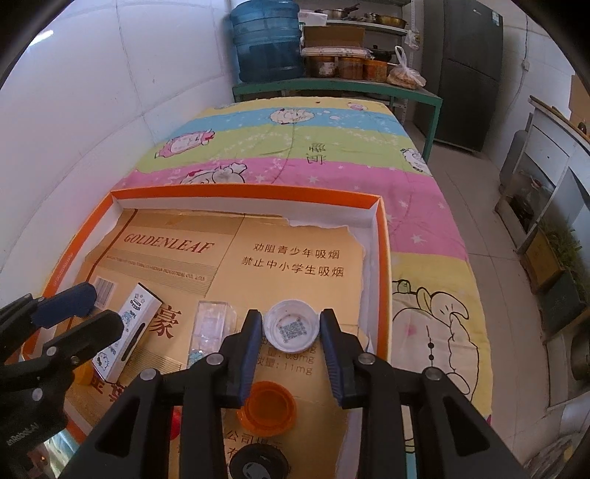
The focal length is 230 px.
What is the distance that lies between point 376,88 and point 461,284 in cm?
80.5

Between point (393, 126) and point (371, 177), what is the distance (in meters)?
0.215

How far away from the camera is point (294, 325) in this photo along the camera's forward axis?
12.2cm

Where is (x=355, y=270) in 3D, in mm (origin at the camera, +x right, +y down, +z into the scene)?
(44, 9, 153)

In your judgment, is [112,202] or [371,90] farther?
[371,90]

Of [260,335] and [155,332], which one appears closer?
[260,335]

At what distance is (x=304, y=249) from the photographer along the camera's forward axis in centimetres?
16.9

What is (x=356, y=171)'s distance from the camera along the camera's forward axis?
236 mm

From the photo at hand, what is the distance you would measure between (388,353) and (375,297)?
0.139 ft

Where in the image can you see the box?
(125, 332)

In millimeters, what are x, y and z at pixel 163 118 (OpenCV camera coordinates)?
(-303, -326, 392)

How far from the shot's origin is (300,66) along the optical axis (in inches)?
25.60

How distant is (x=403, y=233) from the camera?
6.94 inches

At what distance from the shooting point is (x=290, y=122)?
0.349 m

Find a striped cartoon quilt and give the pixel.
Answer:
(295, 155)

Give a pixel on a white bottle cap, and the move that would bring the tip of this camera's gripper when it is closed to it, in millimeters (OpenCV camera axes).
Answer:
[291,330], offset (-1, 4, -8)

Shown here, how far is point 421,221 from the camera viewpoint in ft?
0.605

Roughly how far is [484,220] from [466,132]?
3.300 ft

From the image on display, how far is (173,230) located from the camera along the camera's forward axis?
19.3 cm

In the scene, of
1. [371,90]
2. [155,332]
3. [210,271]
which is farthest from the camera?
[371,90]
